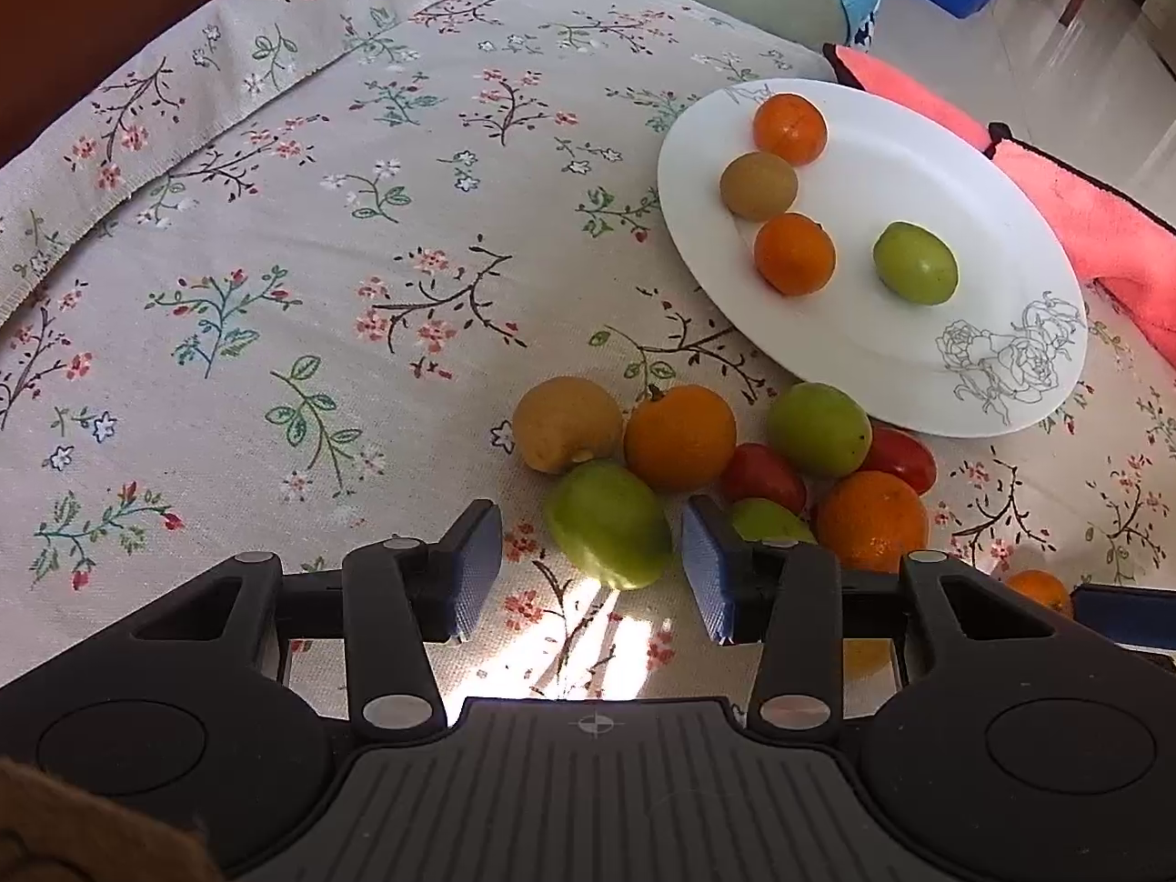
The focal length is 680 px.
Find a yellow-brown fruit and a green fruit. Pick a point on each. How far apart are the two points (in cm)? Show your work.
Yellow-brown fruit: pixel (567, 424), depth ≈ 17.8 cm
Green fruit: pixel (609, 535), depth ≈ 16.3 cm
Offset across the image ≈ 2.8 cm
Depth offset = 17.8 - 16.3 = 1.5 cm
Total distance = sqrt(offset across the image^2 + depth offset^2) = sqrt(2.8^2 + 1.5^2) = 3.2 cm
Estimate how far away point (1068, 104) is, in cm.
133.3
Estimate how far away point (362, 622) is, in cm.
8.0
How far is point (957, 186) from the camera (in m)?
0.305
